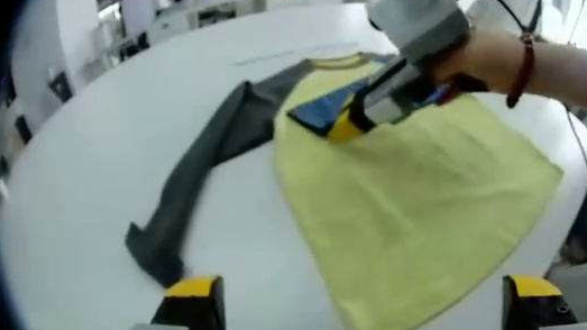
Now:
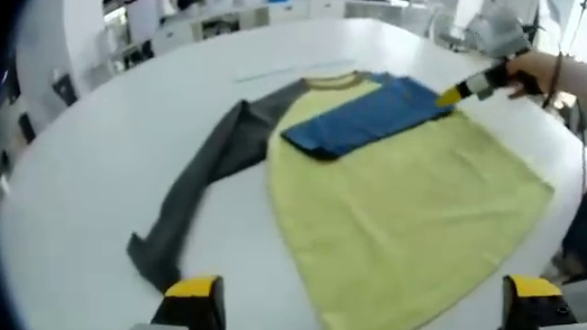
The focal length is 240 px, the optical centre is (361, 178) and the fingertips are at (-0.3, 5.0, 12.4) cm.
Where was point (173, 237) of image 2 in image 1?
[175, 225]
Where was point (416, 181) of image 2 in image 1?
[429, 160]
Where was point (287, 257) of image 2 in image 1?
[300, 239]
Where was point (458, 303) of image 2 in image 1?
[479, 286]
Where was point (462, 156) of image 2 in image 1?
[472, 136]
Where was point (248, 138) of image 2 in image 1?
[253, 118]
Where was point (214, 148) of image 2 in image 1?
[218, 130]
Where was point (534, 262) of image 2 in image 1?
[547, 246]
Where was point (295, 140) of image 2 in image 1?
[302, 119]
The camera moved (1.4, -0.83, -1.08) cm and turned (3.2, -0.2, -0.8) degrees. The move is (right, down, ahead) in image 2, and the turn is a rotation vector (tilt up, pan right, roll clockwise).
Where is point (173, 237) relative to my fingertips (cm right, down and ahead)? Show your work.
In image 1: (175, 225)
Lens distortion: too large to triangulate
Depth by eye ≈ 17.9 cm
Right of the camera ≈ -18.8 cm
Down from the camera ≈ 5.9 cm
Offset = (right, down, depth) − fingertips = (-18.8, 5.9, 17.9) − (-0.3, 5.0, 12.4) = (-18.5, 0.9, 5.5) cm
Between the fingers? no
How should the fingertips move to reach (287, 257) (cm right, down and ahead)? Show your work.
In image 1: (300, 239)
Lens distortion: too large to triangulate
Depth by eye ≈ 19.5 cm
Right of the camera ≈ -6.5 cm
Down from the camera ≈ 6.9 cm
Offset = (right, down, depth) − fingertips = (-6.5, 6.9, 19.5) − (-0.3, 5.0, 12.4) = (-6.2, 1.9, 7.1) cm
Between the fingers? no
